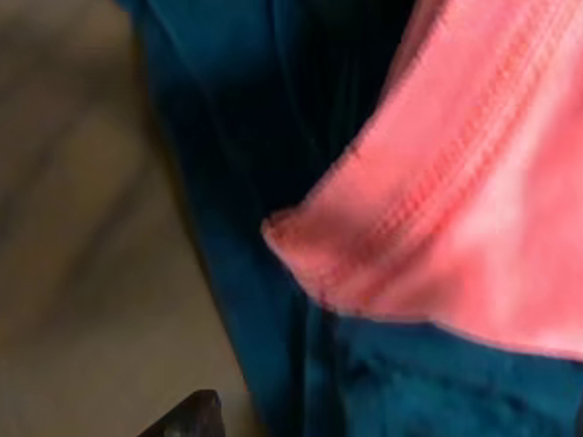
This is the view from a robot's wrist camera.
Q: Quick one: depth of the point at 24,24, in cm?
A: 20.2
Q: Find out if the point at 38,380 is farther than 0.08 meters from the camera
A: Yes.
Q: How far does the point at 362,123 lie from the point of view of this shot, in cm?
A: 16.7
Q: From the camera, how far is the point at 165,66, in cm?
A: 19.6
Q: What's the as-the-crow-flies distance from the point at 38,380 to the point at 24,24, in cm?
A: 10.3
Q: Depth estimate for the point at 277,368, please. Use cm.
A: 18.6
